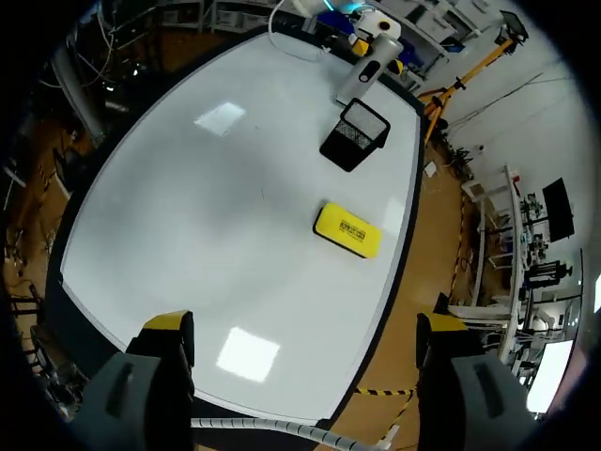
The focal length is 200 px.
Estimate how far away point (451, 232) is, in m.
1.59
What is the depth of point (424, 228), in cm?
146.6
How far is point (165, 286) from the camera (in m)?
0.22
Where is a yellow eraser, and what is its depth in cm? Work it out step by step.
Position in the image: (341, 227)
Opposite edges: (341, 246), (356, 217)
Size in pixels = √((356 − 341)² + (246 − 217)²) = 33 px
Real size ≈ 5.2 cm
Distance from the camera = focal length × real size ÷ size in pixels = 200 × 5.2 ÷ 33 = 31.5 cm
